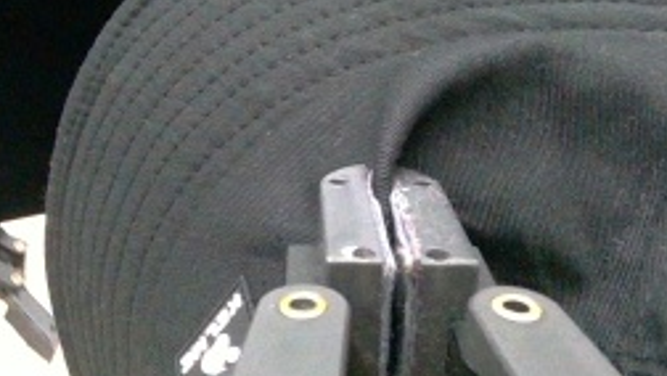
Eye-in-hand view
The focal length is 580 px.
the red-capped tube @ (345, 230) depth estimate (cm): Not in this picture
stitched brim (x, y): (393, 22)
